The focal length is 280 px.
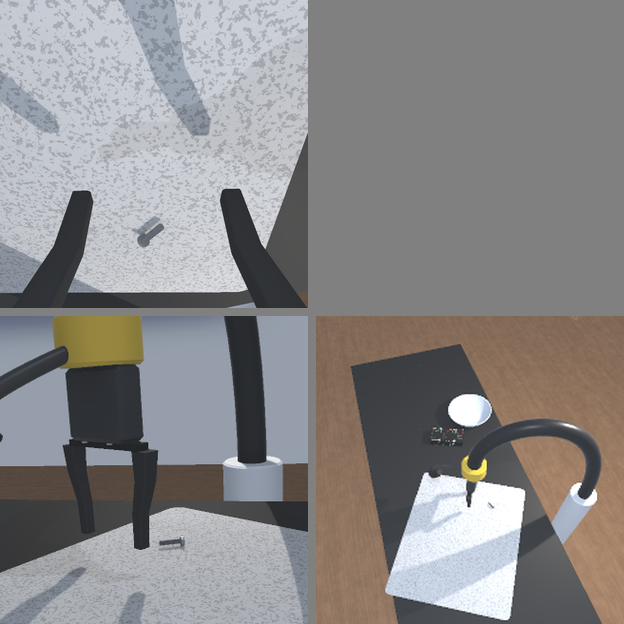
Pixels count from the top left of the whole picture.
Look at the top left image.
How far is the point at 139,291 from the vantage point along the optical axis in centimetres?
28.1

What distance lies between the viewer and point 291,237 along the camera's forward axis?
0.706 ft

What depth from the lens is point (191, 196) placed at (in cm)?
18.4

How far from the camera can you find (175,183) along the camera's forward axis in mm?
177

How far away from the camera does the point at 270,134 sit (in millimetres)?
149

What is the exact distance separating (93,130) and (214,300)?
0.789 ft

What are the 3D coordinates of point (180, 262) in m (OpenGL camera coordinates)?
(0.023, -0.093, -0.242)

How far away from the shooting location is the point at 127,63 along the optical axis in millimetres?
125

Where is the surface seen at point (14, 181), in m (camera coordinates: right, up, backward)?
(-0.088, -0.017, -0.178)

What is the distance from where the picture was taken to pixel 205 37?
117 millimetres

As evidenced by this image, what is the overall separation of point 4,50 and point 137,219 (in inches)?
5.21

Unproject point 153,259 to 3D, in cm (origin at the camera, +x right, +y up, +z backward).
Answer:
(-0.1, -8.9, -23.9)

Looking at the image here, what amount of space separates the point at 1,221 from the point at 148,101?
0.150m

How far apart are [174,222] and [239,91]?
109mm

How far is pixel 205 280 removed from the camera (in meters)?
0.262

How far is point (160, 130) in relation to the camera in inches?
5.88
